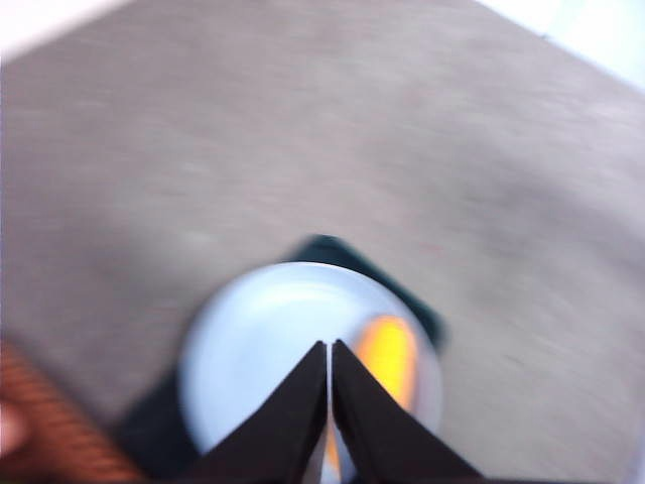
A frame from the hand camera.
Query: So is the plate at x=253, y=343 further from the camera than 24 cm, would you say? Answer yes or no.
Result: yes
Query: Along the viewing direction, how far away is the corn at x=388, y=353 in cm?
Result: 39.2 cm
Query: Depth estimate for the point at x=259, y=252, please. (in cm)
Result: 47.1 cm
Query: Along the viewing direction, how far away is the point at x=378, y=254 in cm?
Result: 48.8 cm
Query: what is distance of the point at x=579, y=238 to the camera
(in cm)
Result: 53.6 cm
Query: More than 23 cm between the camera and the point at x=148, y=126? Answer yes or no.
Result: yes
